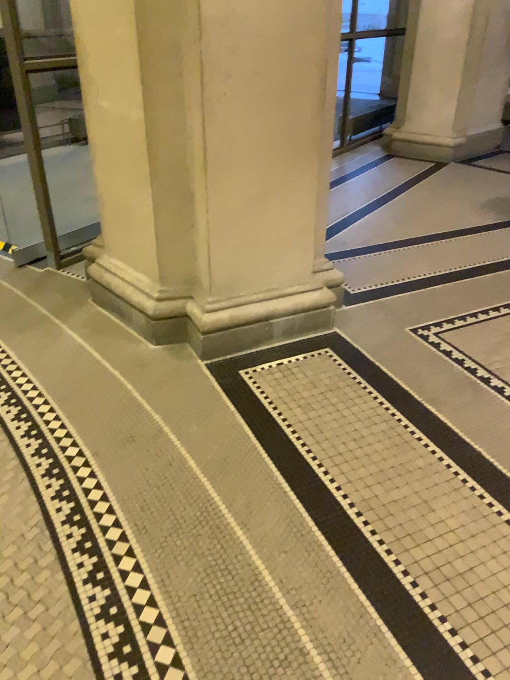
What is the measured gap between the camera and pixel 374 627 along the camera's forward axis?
149 cm

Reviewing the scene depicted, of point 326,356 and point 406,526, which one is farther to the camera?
point 326,356

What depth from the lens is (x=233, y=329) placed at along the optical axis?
2650 mm

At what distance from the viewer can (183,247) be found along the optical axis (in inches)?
104

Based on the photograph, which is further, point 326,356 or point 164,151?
point 326,356

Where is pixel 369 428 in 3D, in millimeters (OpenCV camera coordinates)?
(451, 372, 2203)

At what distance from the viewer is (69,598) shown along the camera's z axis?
1562 mm

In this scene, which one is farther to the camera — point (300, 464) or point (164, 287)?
point (164, 287)

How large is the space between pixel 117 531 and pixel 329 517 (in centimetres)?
67

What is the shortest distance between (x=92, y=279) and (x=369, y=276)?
163 cm

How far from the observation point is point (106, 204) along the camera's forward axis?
9.30ft

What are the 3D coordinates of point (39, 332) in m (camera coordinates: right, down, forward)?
(-1.08, 0.00, 2.85)

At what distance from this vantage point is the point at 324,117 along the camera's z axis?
2.41 m

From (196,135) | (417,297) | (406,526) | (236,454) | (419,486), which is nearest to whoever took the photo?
(406,526)

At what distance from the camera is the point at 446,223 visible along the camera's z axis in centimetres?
429

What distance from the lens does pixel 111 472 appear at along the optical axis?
1.98 meters

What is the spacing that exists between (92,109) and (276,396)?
1.59m

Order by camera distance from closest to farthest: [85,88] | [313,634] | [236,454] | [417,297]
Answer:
[313,634] < [236,454] < [85,88] < [417,297]

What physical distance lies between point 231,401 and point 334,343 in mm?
681

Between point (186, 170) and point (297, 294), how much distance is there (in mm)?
784

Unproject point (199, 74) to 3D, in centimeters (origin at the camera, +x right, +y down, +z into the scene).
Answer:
(-21, -100, 218)

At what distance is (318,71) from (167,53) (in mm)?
613

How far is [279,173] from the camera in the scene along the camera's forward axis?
244 cm
